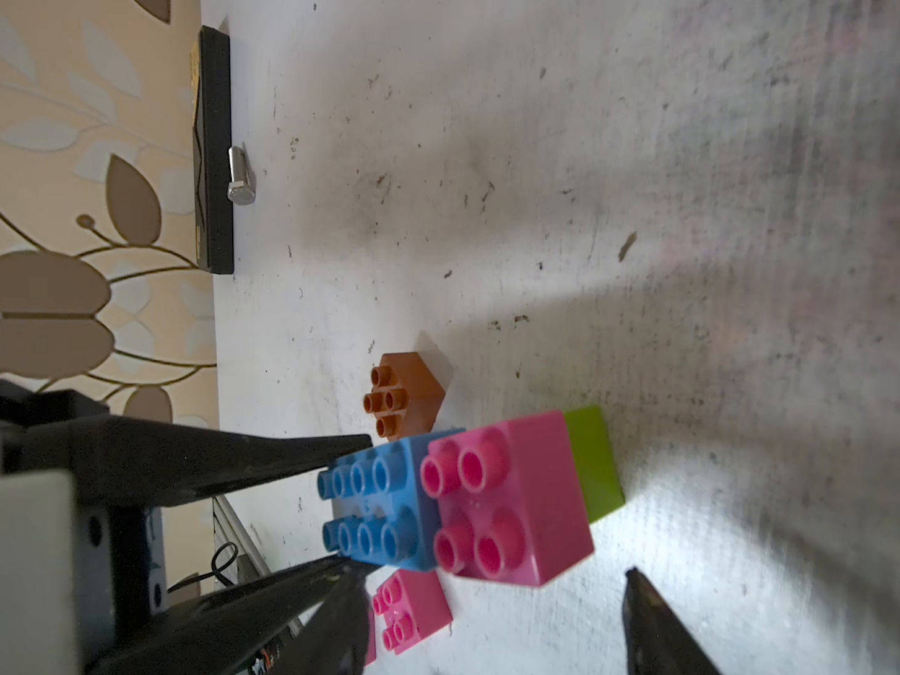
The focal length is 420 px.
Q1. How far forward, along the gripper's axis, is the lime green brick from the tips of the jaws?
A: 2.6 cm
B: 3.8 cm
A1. B

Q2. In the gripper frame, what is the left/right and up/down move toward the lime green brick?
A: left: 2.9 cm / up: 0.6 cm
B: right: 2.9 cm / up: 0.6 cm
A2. B

